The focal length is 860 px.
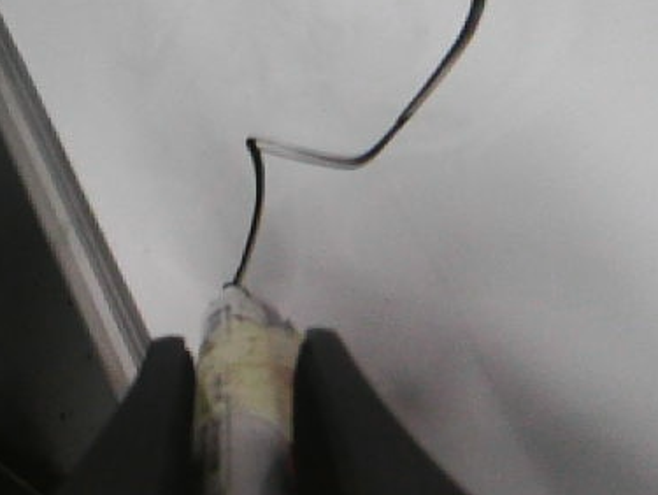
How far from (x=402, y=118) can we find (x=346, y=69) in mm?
18

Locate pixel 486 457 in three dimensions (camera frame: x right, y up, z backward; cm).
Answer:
(3.1, -4.2, -18.3)

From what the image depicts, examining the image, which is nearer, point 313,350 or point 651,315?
point 313,350

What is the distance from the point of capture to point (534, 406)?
6.93 inches

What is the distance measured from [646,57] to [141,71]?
0.425 ft

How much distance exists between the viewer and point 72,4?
243mm

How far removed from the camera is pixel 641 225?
161 millimetres

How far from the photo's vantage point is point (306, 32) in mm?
197

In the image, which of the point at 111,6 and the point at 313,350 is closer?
the point at 313,350

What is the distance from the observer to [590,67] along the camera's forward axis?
163mm

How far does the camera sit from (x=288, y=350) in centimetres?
12.0

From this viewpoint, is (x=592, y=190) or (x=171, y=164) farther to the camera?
(x=171, y=164)

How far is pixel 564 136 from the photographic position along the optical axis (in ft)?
0.548

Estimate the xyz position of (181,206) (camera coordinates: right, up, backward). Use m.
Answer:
(-0.039, 0.011, -0.224)

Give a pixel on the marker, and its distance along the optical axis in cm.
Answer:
(244, 381), 11.0 cm

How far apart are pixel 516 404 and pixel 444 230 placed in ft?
0.120

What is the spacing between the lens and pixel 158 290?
232 mm
